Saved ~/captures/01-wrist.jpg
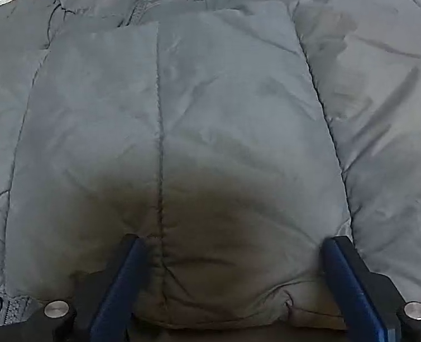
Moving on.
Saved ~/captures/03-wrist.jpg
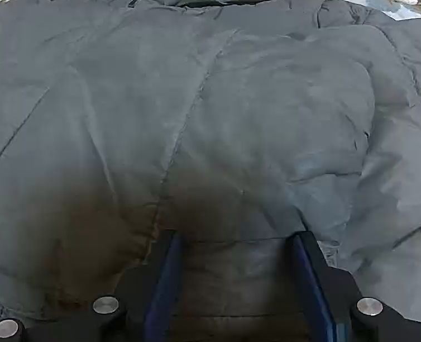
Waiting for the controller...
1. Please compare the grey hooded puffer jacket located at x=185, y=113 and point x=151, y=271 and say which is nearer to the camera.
Point x=151, y=271.
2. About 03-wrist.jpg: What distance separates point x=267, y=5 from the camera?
23.6cm.
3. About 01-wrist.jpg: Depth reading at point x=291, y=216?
11.3cm.
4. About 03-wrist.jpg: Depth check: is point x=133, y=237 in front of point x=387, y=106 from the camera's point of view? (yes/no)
Yes.
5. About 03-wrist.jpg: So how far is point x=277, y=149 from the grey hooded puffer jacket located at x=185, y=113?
3.7cm.
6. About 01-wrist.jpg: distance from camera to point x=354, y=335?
7.8cm.
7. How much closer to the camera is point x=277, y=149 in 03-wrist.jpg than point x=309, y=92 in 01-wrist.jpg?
2.3cm.
